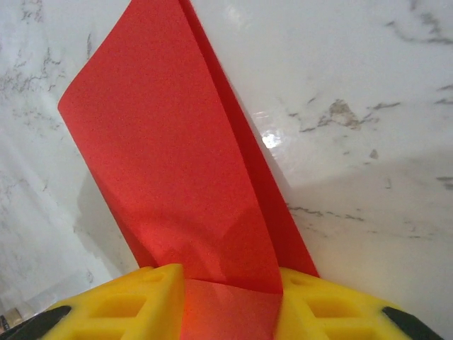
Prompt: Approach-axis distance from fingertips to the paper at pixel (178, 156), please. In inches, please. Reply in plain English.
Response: The remaining forward travel before the fingers are even with the paper at pixel (178, 156) is 1.0in.

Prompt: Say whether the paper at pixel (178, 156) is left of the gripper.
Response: Yes.

